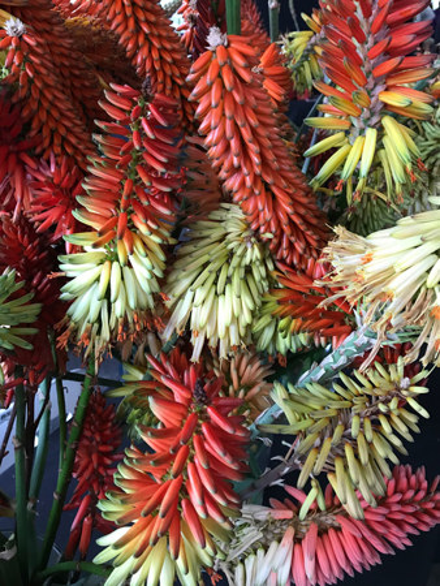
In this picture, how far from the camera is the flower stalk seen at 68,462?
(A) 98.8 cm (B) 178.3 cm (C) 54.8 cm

C

